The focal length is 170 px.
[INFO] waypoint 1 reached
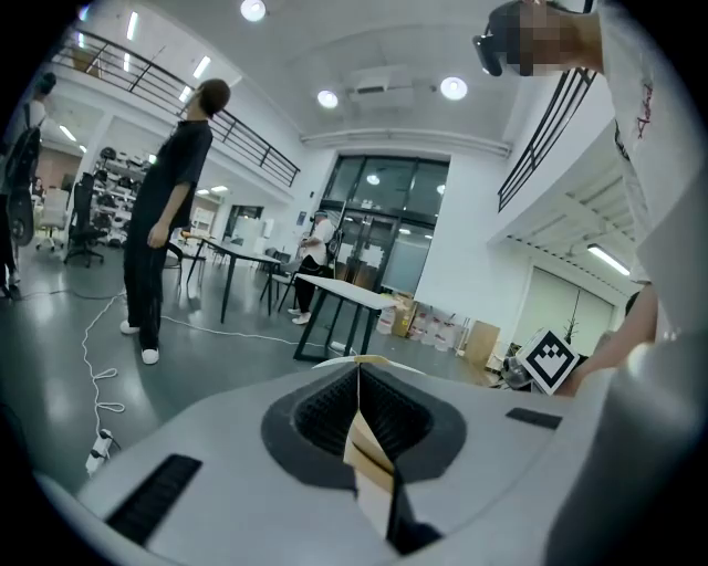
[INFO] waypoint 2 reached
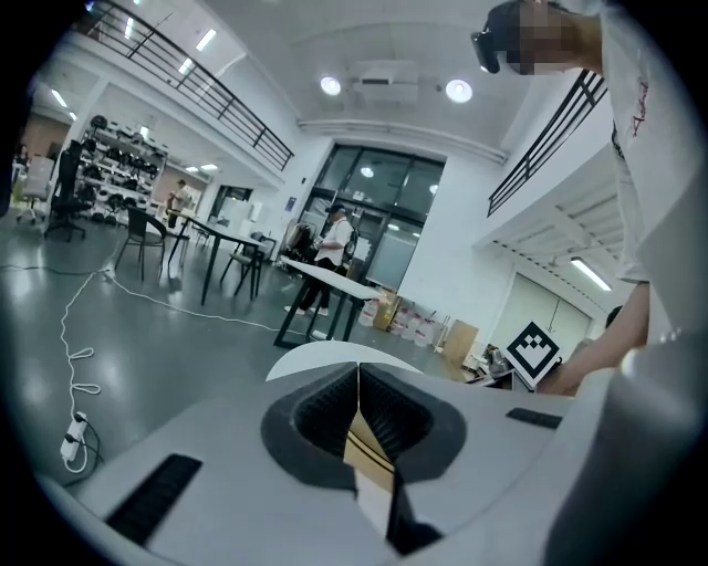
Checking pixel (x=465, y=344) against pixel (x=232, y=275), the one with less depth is pixel (x=232, y=275).
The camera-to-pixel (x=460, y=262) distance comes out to 11 feet.
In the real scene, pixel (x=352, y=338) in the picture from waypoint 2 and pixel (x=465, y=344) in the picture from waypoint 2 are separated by 9 feet, point to point.
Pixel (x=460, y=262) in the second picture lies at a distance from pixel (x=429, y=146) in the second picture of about 10 feet.
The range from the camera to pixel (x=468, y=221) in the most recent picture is 11 feet.
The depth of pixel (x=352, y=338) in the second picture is 7 feet.
